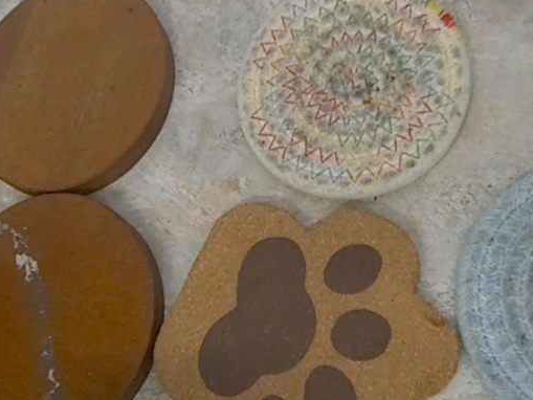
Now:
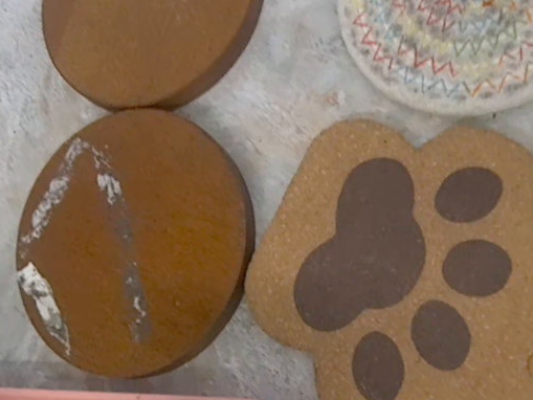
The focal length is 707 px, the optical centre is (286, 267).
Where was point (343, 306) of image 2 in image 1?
[243, 372]
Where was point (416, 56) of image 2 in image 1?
[306, 146]
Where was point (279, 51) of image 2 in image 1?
[186, 141]
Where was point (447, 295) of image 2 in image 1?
[335, 360]
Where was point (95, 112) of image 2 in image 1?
[15, 196]
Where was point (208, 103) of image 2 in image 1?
[122, 187]
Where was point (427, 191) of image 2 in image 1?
[317, 266]
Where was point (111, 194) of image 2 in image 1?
[28, 272]
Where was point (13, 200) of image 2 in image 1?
out of view
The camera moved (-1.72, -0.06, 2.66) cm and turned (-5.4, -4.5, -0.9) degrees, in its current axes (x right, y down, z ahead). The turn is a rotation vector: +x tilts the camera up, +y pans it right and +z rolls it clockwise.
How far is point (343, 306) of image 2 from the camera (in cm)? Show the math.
In image 1: (243, 372)
Lens distortion: small, but non-square pixels can throw off triangulation
Depth ≈ 27.0 cm
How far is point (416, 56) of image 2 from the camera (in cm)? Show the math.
In image 1: (306, 146)
Lens distortion: small, but non-square pixels can throw off triangulation
Depth ≈ 28.1 cm
